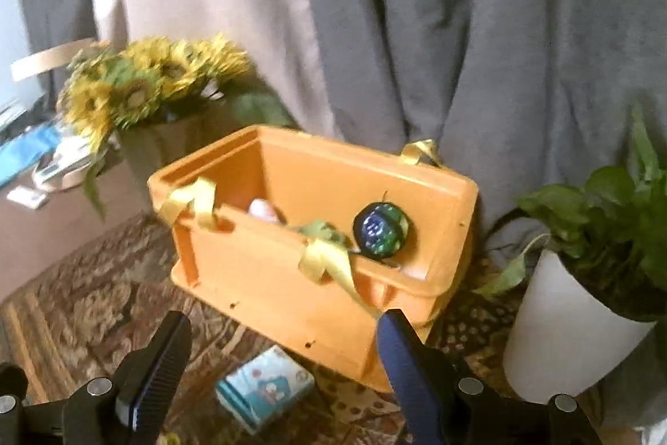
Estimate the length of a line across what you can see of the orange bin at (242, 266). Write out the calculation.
Physical size ≈ 23.0 cm
Edges: (258, 331), (344, 143)
Size in pixels = sqrt((344 - 258)^2 + (331 - 143)^2) = 207 px
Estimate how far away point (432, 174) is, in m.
0.349
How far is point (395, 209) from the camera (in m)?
0.357
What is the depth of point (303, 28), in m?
0.473
